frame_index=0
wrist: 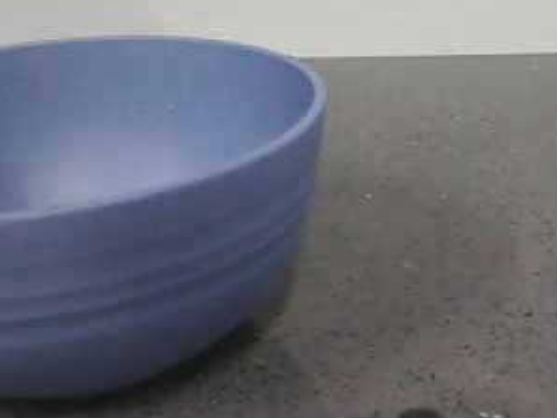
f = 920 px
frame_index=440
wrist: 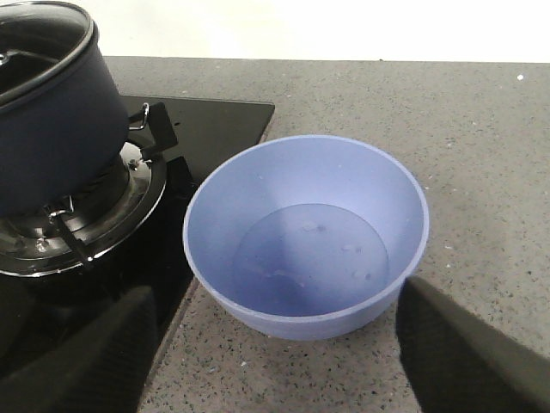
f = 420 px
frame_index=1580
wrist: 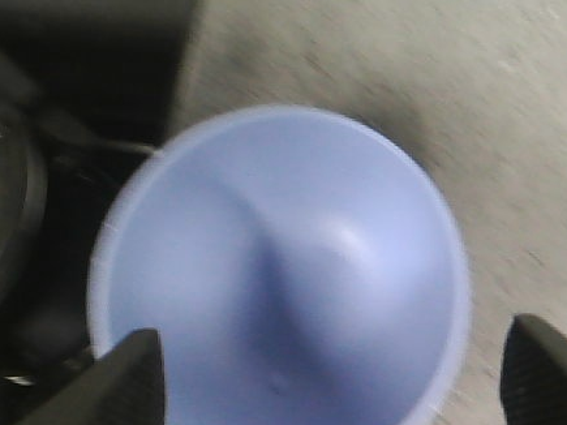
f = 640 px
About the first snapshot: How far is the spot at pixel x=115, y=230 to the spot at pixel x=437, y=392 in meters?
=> Going straight from the spot at pixel x=115, y=230 to the spot at pixel x=437, y=392 covers 0.101 m.
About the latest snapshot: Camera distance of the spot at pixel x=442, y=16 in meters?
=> The distance between the camera and the spot at pixel x=442, y=16 comes out to 0.353 m.
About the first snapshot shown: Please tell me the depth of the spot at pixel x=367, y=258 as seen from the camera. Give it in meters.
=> From where the picture was taken, the spot at pixel x=367, y=258 is about 0.322 m away.
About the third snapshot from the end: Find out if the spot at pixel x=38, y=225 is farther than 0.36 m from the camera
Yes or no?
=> no
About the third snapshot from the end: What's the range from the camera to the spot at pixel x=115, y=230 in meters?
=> The distance between the lens and the spot at pixel x=115, y=230 is 0.201 m.
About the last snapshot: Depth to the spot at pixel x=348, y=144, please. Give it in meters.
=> The range from the camera to the spot at pixel x=348, y=144 is 0.270 m.
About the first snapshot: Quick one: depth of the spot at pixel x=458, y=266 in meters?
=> Measured from the camera, the spot at pixel x=458, y=266 is 0.312 m away.
